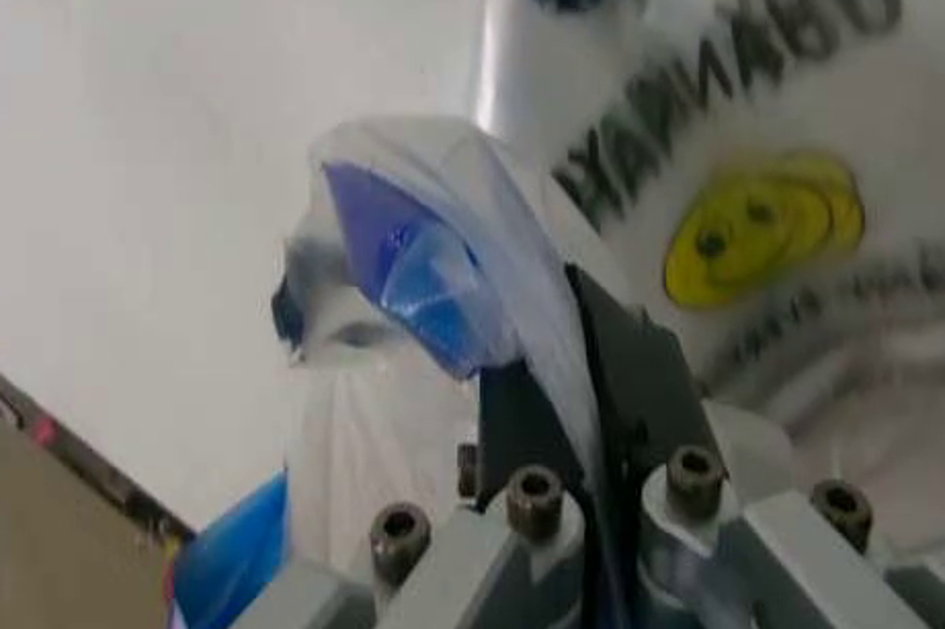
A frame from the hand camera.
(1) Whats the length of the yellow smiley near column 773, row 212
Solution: 11.1 cm
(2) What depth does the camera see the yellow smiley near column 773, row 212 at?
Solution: 38.6 cm
